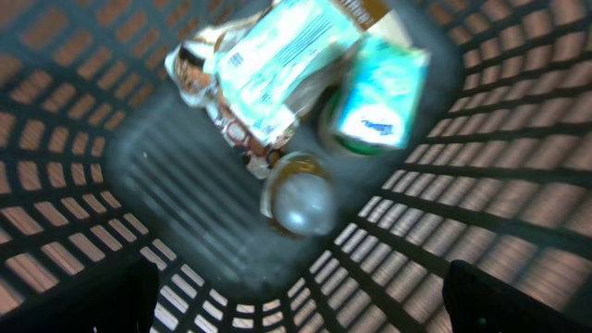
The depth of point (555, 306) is 0.12 m.
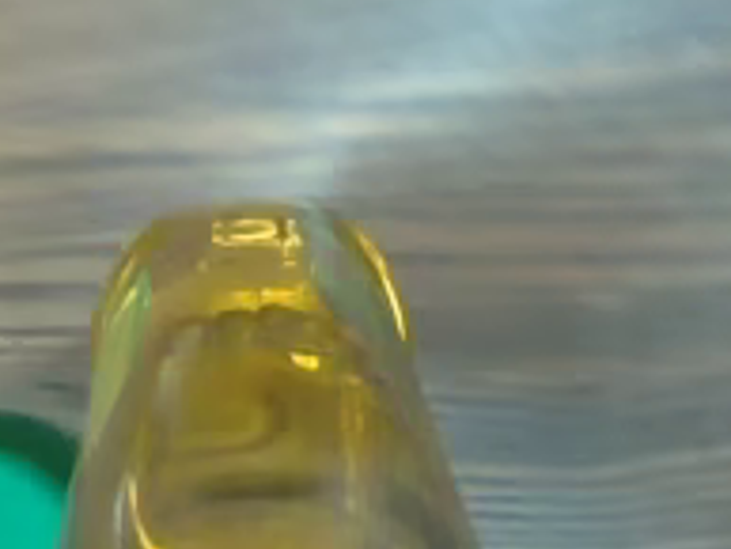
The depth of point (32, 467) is 0.22 m.
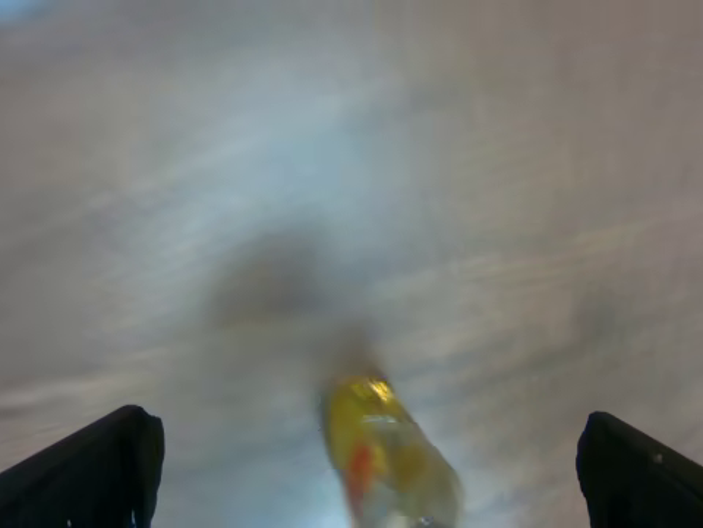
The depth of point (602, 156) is 0.33 m.
